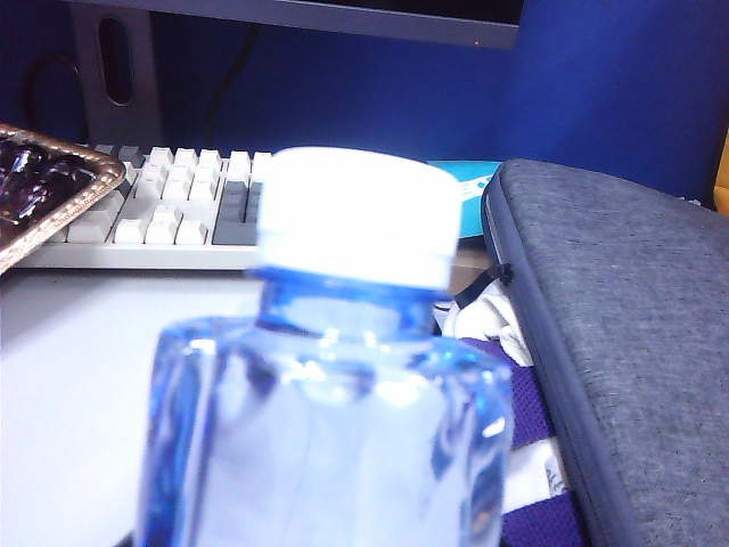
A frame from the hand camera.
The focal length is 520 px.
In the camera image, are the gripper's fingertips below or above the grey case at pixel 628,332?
below

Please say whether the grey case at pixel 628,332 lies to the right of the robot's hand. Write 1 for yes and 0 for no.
1

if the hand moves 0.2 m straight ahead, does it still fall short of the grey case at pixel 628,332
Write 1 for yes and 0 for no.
0

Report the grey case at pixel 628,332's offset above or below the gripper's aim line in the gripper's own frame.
down: 0.051 m

